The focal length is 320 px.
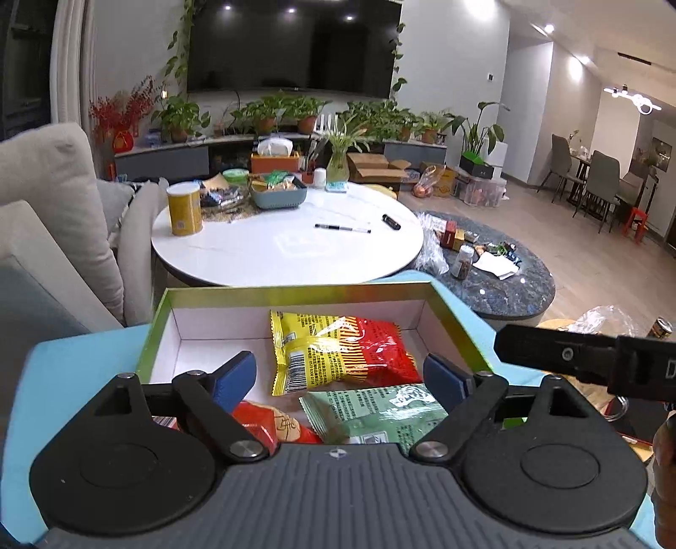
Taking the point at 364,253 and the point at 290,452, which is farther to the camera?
the point at 364,253

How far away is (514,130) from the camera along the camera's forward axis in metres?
3.328

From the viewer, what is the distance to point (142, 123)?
164.8cm

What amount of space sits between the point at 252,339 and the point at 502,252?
926 millimetres

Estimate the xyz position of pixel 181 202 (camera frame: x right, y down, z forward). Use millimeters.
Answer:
(-370, -192, 666)

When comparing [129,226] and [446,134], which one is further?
[446,134]

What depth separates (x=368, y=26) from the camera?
1.859 metres

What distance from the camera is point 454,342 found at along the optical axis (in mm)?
283

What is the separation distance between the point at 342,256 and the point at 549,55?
4265mm

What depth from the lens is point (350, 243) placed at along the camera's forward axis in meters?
0.746

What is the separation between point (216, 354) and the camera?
0.989 feet

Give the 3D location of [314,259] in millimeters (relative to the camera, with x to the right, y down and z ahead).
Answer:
(-49, -52, 674)

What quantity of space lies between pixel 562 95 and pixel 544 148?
2.887 ft

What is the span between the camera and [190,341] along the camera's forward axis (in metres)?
0.308

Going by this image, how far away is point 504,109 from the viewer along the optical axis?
3.201m

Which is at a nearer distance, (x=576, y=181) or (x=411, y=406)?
(x=411, y=406)

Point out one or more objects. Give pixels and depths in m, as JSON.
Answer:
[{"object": "yellow-and-red bag", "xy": [338, 351], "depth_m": 0.268}, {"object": "open box", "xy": [448, 325], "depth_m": 0.296}, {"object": "red packet", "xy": [271, 427], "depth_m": 0.166}, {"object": "green packet", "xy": [376, 414], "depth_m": 0.212}, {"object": "white table", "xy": [271, 258], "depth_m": 0.657}]

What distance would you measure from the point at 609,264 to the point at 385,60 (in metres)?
2.693
